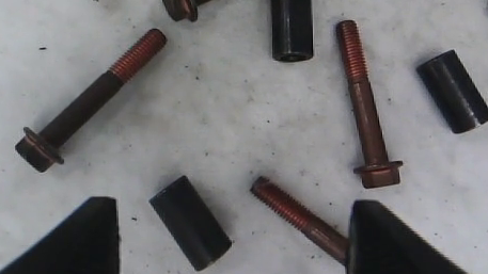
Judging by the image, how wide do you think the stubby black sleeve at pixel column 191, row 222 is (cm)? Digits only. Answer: 1.7
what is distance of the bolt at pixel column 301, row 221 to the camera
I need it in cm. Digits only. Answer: 21.3
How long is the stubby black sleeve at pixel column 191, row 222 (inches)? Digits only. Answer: 1.3
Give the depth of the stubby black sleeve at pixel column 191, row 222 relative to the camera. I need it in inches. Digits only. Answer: 7.9
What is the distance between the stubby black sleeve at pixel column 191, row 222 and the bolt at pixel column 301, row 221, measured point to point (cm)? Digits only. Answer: 4.5
